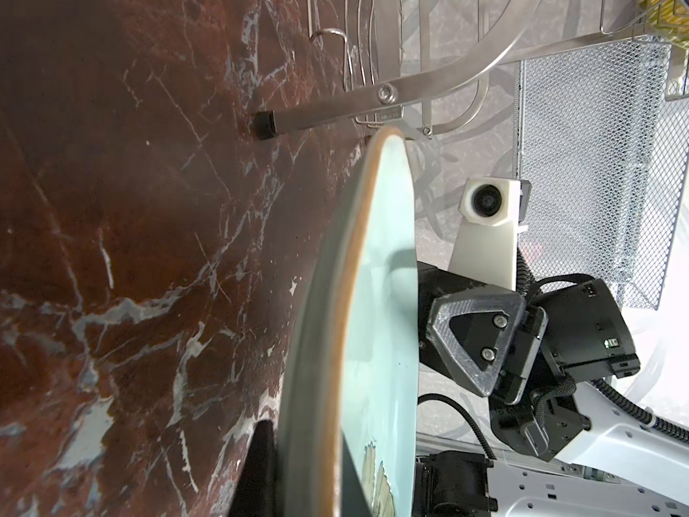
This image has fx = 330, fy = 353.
Input: How far off is the point at column 664, row 307 from the point at column 352, row 100? Report lengths in centimetres. Number only.
Output: 71.5
Input: Seen from the camera, which is farther off, the point at column 325, row 6 or the point at column 664, row 307?
Output: point at column 664, row 307
Input: How far is the point at column 574, row 101 away from the point at column 325, row 6? Report lengths in centimetres. Number only.
Output: 43.4
Input: is the point at column 352, row 100 behind the point at column 656, row 433 depth-wise
(Y/N)
Output: N
Input: Which is nearest the camera out of the point at column 574, row 101 and the point at column 486, row 358?
Output: point at column 486, row 358
